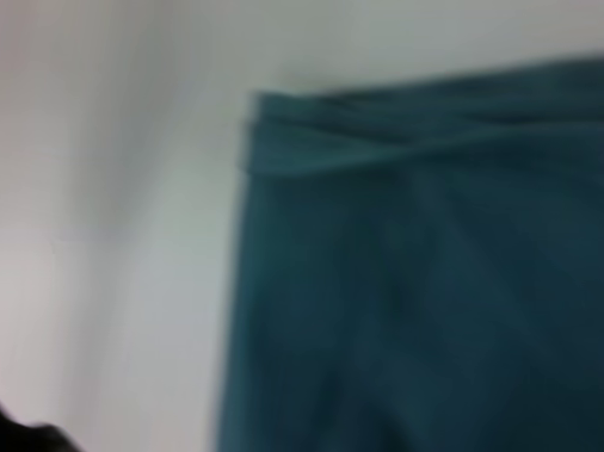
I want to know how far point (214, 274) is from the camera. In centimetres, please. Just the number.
38.6
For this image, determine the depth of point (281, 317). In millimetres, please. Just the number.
323
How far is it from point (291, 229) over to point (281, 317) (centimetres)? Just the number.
4.0
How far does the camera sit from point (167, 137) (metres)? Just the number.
0.425
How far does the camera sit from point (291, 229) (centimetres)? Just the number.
32.5
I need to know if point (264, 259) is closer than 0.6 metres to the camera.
Yes.
